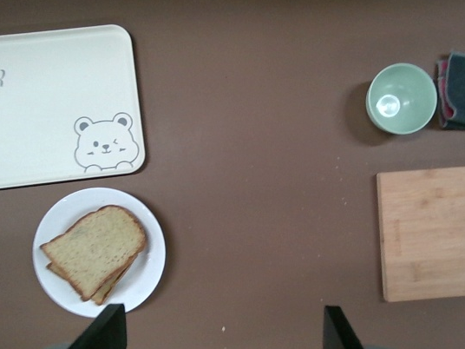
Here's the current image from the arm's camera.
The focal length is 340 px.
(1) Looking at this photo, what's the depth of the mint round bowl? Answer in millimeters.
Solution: 605
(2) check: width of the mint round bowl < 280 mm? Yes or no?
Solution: Yes.
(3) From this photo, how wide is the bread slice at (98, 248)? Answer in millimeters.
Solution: 145
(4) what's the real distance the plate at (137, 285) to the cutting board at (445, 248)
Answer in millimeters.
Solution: 564
